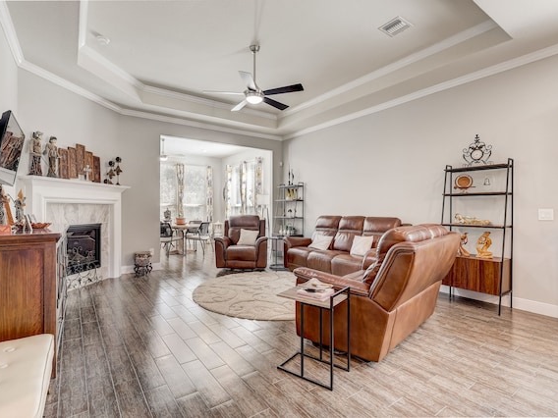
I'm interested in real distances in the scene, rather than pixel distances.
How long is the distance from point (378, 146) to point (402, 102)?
2.62 ft

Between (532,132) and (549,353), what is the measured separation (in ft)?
8.19

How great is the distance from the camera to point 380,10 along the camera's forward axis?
323 cm

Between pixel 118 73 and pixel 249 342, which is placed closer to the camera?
pixel 249 342

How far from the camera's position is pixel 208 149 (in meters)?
9.24

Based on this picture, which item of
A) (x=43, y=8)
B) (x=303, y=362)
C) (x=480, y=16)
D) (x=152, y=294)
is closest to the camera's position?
(x=303, y=362)

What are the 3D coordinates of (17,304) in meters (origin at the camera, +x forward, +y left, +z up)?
(1.92, 1.72, -0.63)

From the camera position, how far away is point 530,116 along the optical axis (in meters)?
3.72

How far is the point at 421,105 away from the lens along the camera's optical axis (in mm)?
4789

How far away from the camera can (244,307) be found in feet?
12.0

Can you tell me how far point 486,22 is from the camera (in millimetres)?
3398

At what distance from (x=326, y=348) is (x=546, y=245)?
9.70 ft

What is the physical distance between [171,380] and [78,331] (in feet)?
4.81

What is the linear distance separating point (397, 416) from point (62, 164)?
16.2 ft

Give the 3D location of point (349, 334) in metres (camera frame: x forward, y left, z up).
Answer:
(2.32, -0.54, -0.96)

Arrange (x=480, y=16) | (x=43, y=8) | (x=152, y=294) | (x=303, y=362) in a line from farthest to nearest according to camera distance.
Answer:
1. (x=152, y=294)
2. (x=480, y=16)
3. (x=43, y=8)
4. (x=303, y=362)

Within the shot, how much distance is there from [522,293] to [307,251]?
298 cm

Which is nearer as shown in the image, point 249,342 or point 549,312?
point 249,342

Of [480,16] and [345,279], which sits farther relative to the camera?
[480,16]

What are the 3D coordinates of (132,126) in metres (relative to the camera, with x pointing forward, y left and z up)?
(5.51, 2.74, 1.55)

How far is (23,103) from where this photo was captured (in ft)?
12.3

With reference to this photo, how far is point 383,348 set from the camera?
92.5 inches

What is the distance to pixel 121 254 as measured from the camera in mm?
5340
